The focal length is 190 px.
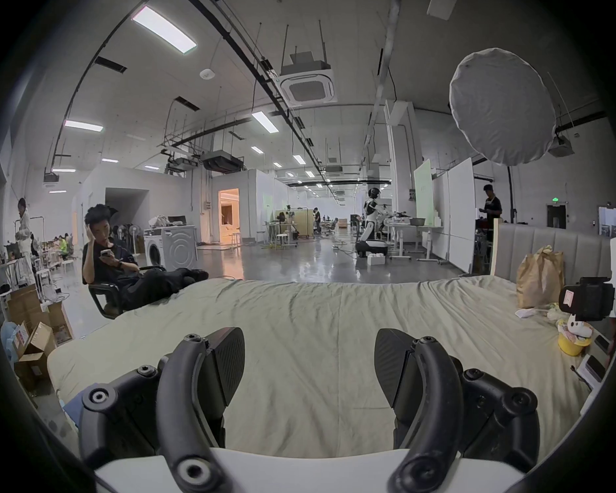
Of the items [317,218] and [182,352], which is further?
[317,218]

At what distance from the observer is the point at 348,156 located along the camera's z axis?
7.108 metres

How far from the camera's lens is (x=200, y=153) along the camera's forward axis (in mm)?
6029

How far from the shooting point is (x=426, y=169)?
3.335m

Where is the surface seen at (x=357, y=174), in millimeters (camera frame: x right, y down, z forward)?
(2044, -2960, 7177)

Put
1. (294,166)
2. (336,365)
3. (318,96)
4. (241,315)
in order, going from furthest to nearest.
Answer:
(294,166)
(318,96)
(241,315)
(336,365)

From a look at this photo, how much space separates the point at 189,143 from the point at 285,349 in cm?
804.7

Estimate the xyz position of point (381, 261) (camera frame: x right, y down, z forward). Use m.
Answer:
(1.388, 0.278, 3.378)

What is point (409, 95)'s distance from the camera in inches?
155.49

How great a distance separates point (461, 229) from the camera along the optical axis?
2.448 metres

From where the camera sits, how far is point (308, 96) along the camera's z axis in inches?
111.94

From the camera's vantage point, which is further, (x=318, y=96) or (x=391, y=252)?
(x=391, y=252)

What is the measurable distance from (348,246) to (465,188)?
11.426 ft

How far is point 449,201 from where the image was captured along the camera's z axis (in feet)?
9.201

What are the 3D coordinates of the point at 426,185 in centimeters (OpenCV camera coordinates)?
(260.6, -135.7, 346.5)

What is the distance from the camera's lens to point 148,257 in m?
2.034

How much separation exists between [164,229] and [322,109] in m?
6.236

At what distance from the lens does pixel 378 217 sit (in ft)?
13.112

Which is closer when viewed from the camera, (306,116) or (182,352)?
(182,352)

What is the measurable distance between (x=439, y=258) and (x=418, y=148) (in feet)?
12.758

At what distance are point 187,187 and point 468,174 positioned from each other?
850.3 cm

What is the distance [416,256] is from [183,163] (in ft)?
26.825

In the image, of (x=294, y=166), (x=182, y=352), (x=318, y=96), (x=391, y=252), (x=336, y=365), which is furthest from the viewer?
(x=294, y=166)
